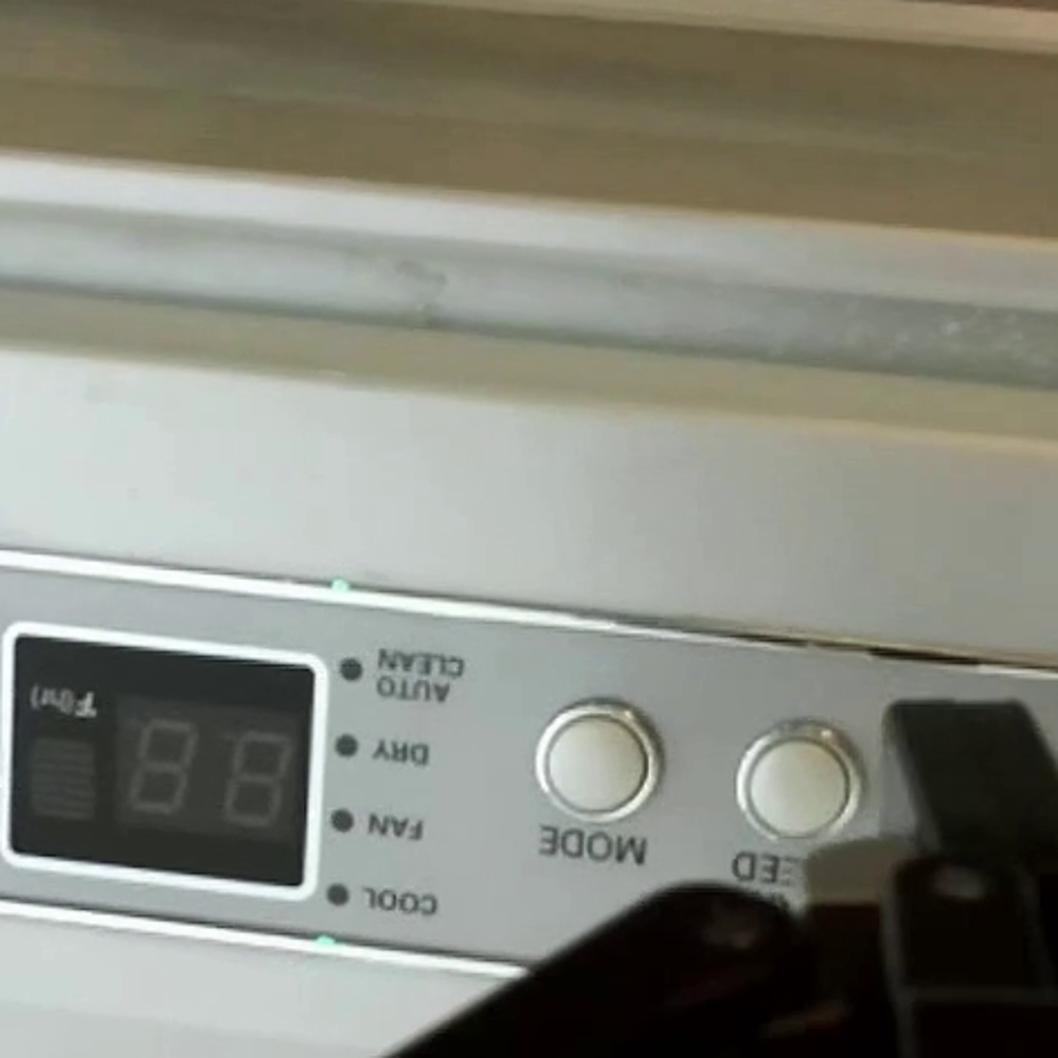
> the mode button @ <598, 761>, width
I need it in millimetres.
Maybe 16 mm.
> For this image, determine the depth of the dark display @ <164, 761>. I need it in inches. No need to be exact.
About 8 in.
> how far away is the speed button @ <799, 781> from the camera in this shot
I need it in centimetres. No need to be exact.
Its depth is about 21 cm.
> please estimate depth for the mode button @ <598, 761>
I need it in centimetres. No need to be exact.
It's about 21 cm away.
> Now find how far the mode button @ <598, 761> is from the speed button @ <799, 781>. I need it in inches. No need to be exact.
It comes to 1 in.
